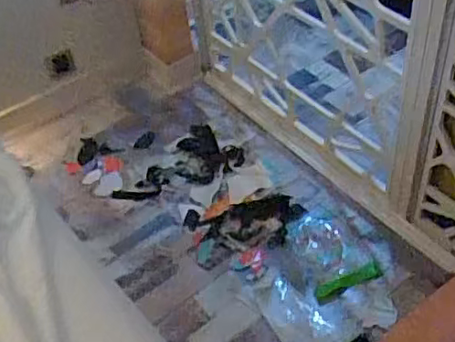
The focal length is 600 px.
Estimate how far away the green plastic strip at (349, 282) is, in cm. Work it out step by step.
Endpoints: (315, 296), (380, 265)
Actual size ≈ 18.9 cm
Size in the image = √((380 − 315)² + (296 − 265)²) = 72 px
Distance from the camera = focal length × actual size ÷ size in the image = 600 × 18.9 ÷ 72 = 157.5 cm
